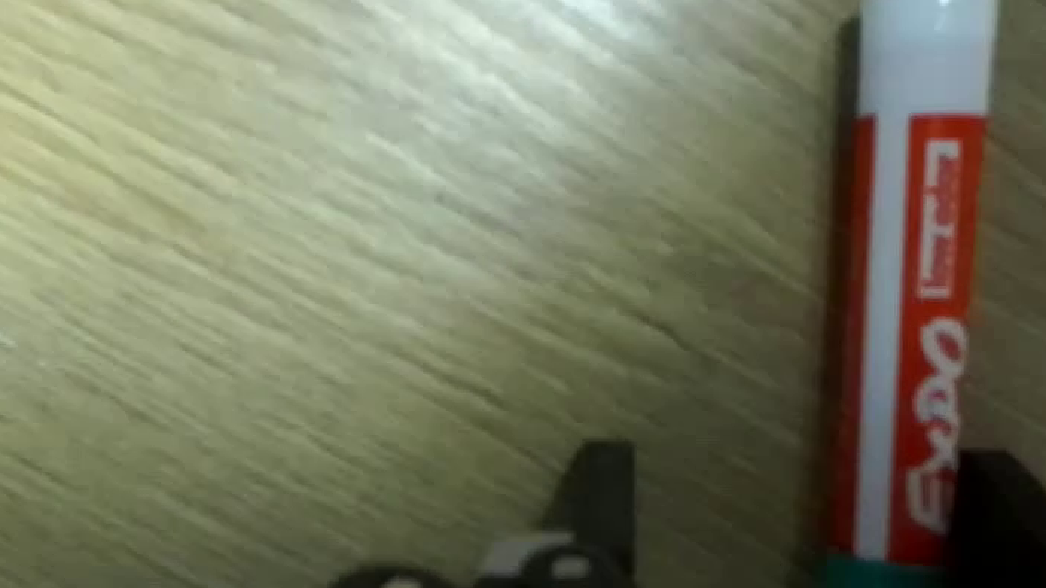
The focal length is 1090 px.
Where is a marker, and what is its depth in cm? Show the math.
Position in the image: (926, 26)
Endpoints: (839, 359), (963, 368)
Size in the image = √((963 - 839)² + (368 - 359)²) = 124 px
Real size ≈ 1.8 cm
Depth = focal length · real size / size in the image = 1090 · 1.8 / 124 = 15.8 cm
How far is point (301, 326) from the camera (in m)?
0.170
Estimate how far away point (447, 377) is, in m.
0.173
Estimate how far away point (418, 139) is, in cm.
16.7
